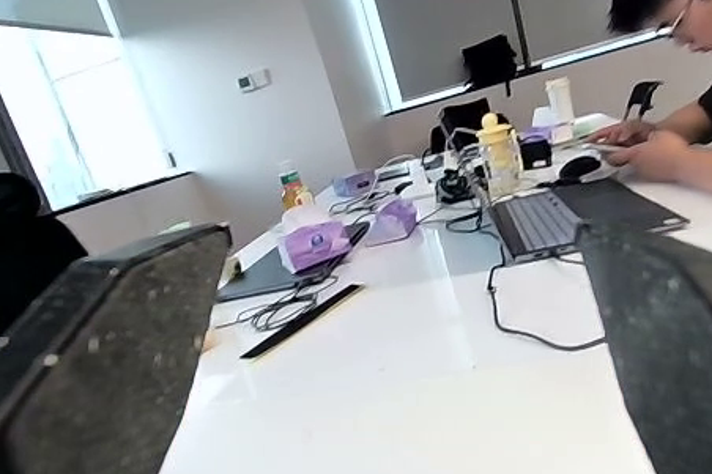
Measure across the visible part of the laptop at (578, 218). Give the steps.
True size ~ 27.3 cm
Edges: (495, 226), (671, 211)
Apparent size = sqrt((671 - 495)**2 + (226 - 211)**2) = 177 px
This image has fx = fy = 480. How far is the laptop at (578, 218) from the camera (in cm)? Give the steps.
Distance from the camera = focal length * true size / apparent size = 480 * 27.3 / 177 = 74.0 cm
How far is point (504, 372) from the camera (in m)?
0.446
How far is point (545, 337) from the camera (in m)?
0.482
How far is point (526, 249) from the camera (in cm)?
69.9
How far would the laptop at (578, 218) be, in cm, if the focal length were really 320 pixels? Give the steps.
Distance from the camera = focal length * true size / apparent size = 320 * 27.3 / 177 = 49.4 cm
